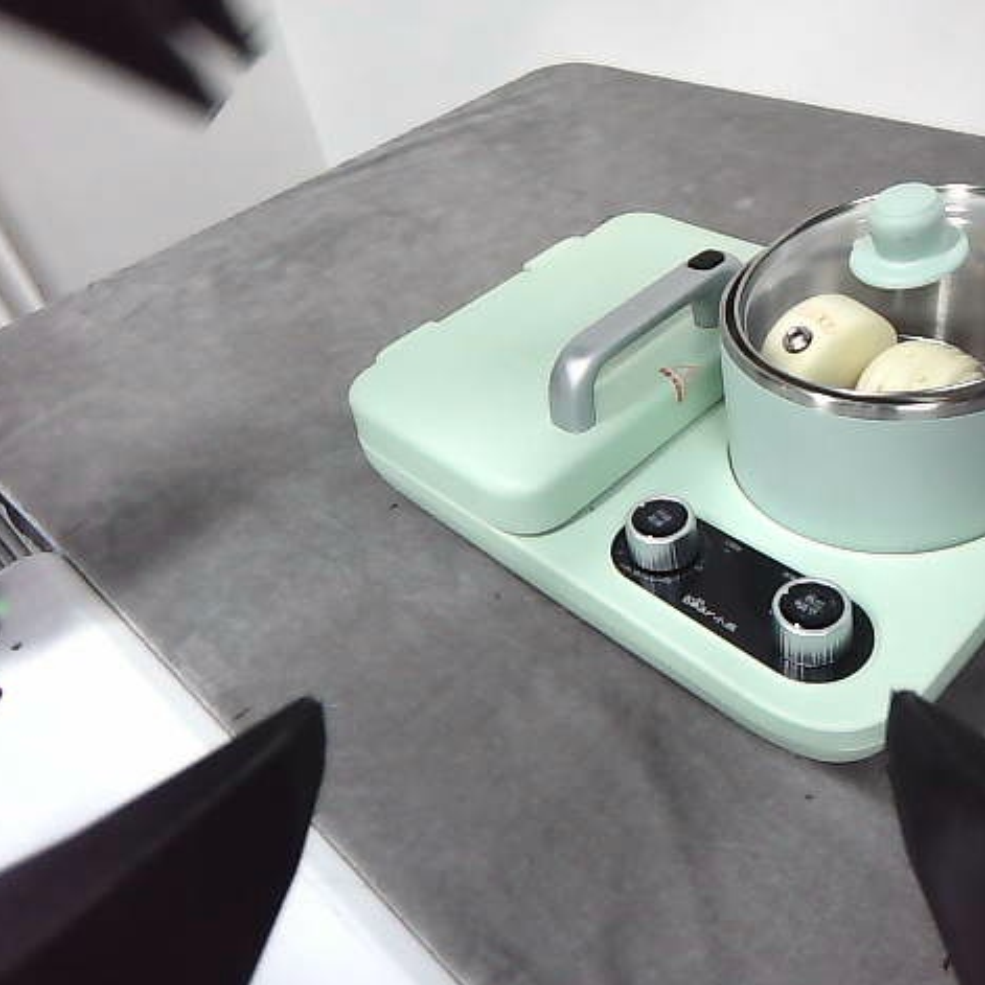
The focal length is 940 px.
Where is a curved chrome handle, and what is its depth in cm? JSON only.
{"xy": [622, 341], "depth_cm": 47.0}
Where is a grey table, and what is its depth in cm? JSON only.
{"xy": [272, 377], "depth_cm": 71.3}
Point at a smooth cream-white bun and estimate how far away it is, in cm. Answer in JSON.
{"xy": [827, 337], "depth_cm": 44.3}
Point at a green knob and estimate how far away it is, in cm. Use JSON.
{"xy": [906, 228], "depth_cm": 38.4}
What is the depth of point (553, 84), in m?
1.085
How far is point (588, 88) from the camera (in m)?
1.058
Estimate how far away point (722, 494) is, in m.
0.474
